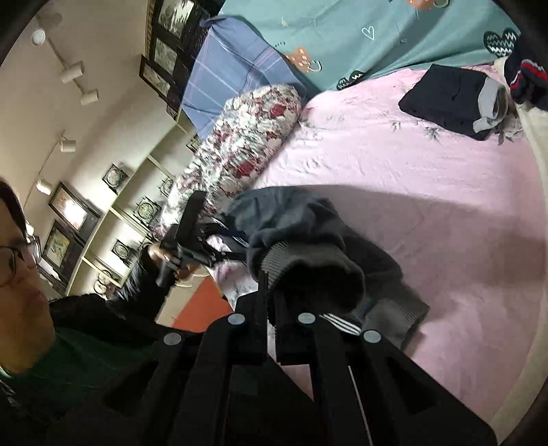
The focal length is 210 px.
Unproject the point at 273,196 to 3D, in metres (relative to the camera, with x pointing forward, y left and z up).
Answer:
(0.505, -0.004, 0.066)

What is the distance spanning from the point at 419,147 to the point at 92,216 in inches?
125.89

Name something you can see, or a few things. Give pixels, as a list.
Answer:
- ribbed cuff (281,260)

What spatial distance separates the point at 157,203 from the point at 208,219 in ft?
7.119

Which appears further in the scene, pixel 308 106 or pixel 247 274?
pixel 308 106

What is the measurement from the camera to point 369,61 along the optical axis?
462 mm

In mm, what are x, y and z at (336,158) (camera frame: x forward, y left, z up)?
(490, -161, 162)

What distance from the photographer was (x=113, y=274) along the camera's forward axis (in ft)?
7.431

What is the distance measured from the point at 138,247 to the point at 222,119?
2.256 meters

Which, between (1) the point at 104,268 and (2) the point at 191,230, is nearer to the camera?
(2) the point at 191,230

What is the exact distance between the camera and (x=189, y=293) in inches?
93.25

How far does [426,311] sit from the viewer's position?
15.3 cm

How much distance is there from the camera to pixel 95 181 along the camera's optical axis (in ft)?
6.635

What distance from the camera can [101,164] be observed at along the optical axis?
2020 mm

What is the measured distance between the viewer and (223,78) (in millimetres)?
1012

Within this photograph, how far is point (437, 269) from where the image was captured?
7.14 inches

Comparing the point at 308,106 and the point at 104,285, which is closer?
the point at 308,106

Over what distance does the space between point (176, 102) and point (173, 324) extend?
8.869 ft
